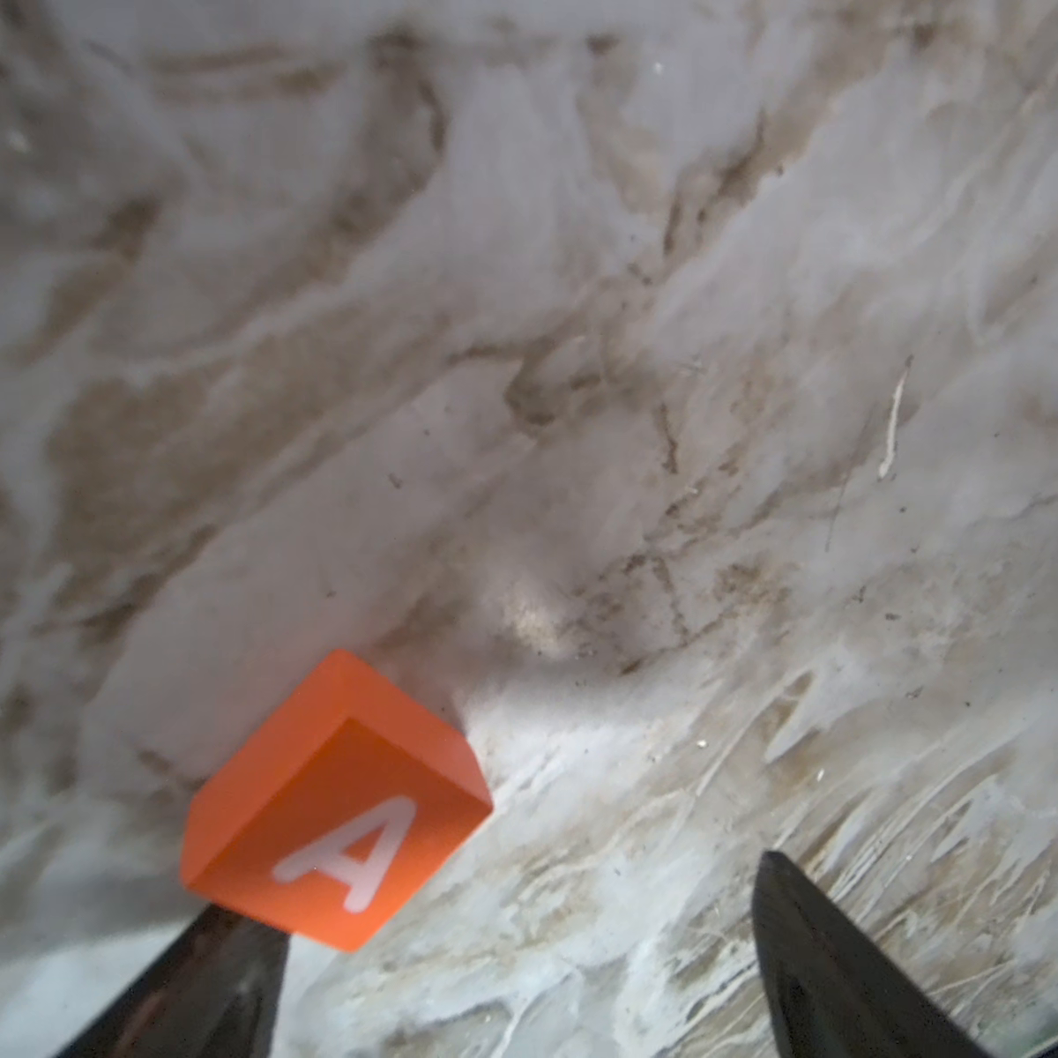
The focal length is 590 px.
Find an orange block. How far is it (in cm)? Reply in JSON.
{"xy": [349, 795], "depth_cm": 7.6}
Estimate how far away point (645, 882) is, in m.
0.13
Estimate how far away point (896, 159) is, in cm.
8.3
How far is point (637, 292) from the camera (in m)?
0.08
